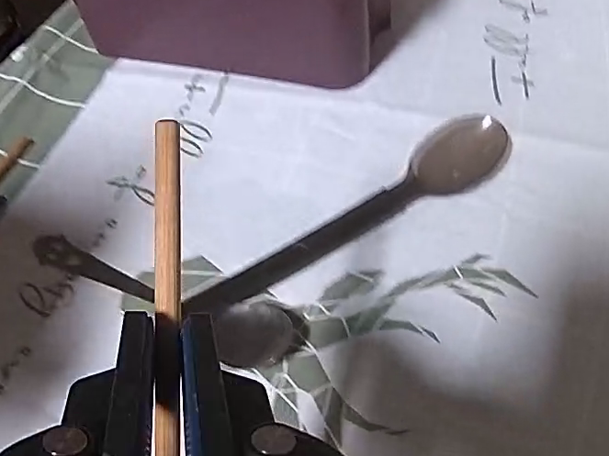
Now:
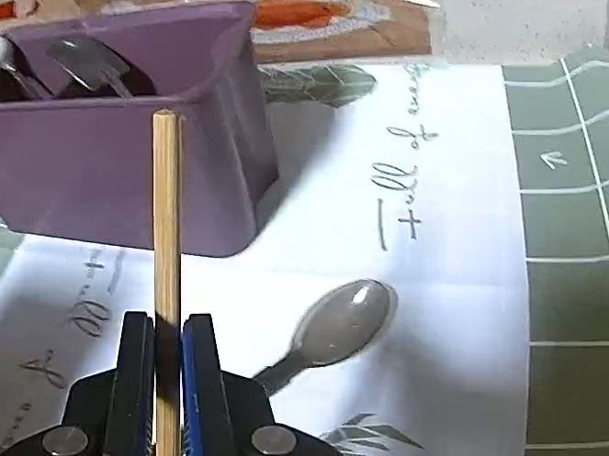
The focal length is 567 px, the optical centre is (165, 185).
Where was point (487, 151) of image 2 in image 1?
[595, 35]
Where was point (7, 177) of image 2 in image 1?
out of view
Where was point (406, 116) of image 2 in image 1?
out of view
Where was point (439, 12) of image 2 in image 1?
out of view
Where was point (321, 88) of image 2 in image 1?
out of view
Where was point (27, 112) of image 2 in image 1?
out of view
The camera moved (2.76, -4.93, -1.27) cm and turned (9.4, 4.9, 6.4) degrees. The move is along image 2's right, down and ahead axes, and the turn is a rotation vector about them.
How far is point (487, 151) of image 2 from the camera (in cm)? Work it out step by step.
In image 1: (595, 35)
Lens distortion: too large to triangulate
Estimated depth ≈ 29.2 cm
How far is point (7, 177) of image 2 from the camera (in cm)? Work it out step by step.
In image 1: out of view, so can't triangulate
Estimated depth ≈ 33.0 cm
